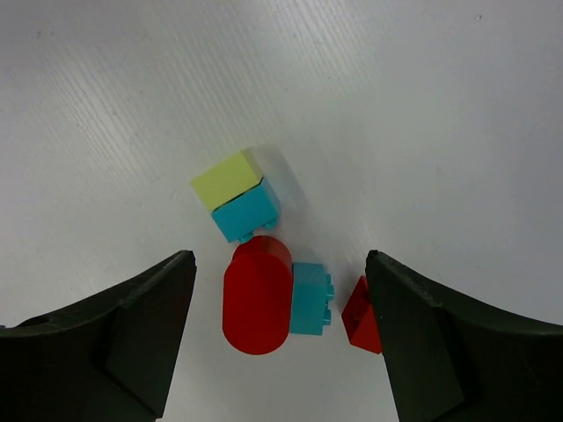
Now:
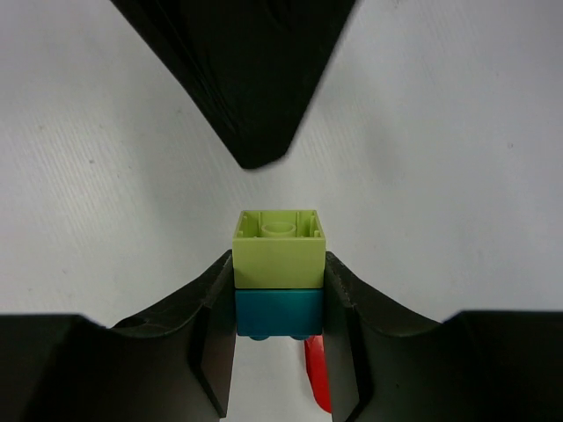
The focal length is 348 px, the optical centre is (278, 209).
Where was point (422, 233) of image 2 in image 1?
[360, 153]
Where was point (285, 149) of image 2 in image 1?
moved
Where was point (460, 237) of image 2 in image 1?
[411, 154]
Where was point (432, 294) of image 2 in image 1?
[379, 227]
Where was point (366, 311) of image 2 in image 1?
on the gripper
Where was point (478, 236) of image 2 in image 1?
[435, 150]
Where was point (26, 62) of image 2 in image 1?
out of view
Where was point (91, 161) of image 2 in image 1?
out of view
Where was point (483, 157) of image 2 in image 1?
[439, 42]
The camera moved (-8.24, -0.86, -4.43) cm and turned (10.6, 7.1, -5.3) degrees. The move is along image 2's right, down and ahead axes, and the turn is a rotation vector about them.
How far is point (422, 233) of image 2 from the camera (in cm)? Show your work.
Match in image 1: (360, 153)
Lens distortion: small
With the camera's turn undone = (360, 153) rotated by (-10.6, -7.1, 5.3) degrees = (317, 224)
Shift in x = 317 - 422 = -105 px
Pixels from centre = 317 - 278 = 39 px
Depth = (focal length * move right - pixels from centre * move ahead) / shift = (348 * (-8.24) - 39 * (-4.43)) / (-105) = (-2867.52 - (-172.77)) / (-105) = -2694.75 / (-105) = 25.7 cm
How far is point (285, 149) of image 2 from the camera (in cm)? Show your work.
Match in image 1: it moved, so can't triangulate
Depth by eye ≈ 8.3 cm
